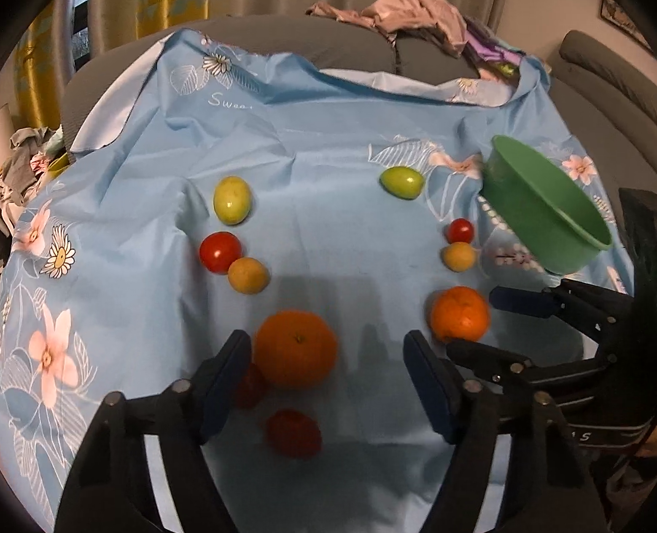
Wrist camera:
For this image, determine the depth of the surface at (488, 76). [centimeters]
In camera coordinates, the surface at (488, 76) has a depth of 48.7 centimetres.
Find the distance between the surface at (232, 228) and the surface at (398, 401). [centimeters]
The Euclidean distance from the surface at (232, 228) to the surface at (398, 401) measures 18.6 centimetres.
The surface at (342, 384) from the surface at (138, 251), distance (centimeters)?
The distance from the surface at (342, 384) to the surface at (138, 251) is 17.9 centimetres.
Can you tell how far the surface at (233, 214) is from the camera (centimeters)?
The surface at (233, 214) appears at a camera distance of 20.0 centimetres.
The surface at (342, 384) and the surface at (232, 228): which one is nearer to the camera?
Of the surface at (342, 384) and the surface at (232, 228), the one in front from the camera's view is the surface at (342, 384).
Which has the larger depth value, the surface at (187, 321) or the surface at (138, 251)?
For the surface at (187, 321) versus the surface at (138, 251), the deeper object is the surface at (138, 251).
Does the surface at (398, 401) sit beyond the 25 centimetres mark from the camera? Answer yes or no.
no
